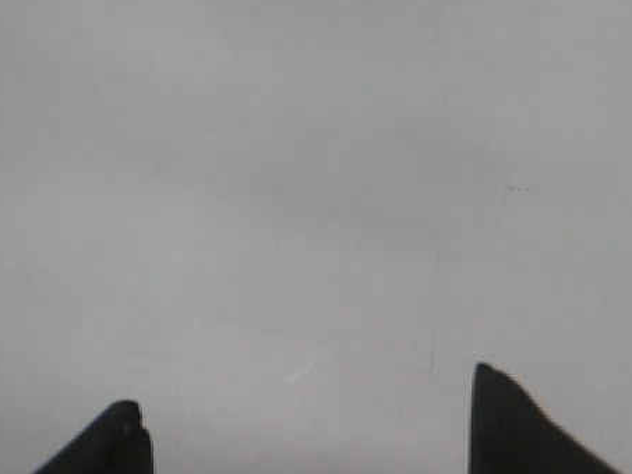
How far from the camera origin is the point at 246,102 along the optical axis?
313 millimetres

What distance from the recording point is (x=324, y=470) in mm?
379

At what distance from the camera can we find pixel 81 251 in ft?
1.160

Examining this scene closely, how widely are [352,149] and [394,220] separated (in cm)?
3.9

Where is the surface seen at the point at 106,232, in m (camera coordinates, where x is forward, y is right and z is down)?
(0.347, -0.106, -0.002)

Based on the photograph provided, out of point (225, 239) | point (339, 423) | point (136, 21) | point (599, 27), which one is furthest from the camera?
point (339, 423)

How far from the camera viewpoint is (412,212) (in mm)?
318

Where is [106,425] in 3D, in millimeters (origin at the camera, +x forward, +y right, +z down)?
(99, -31, 28)

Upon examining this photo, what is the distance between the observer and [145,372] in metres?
0.376

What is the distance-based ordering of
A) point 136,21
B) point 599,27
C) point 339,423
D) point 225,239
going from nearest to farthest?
point 599,27
point 136,21
point 225,239
point 339,423

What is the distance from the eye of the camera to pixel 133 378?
0.378 meters

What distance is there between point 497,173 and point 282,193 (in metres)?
0.098

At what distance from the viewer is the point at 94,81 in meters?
0.321

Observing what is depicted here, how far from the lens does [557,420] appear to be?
0.344 metres

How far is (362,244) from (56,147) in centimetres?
15.6

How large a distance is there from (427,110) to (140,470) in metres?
0.229

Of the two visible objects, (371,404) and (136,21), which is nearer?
(136,21)

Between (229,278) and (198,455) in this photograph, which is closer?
(229,278)

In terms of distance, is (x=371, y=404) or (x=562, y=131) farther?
(x=371, y=404)

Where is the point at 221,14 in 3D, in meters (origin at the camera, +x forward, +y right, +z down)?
(0.301, -0.041, -0.096)

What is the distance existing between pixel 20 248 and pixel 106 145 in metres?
0.079

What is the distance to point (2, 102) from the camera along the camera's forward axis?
33.1cm

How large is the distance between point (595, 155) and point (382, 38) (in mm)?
103
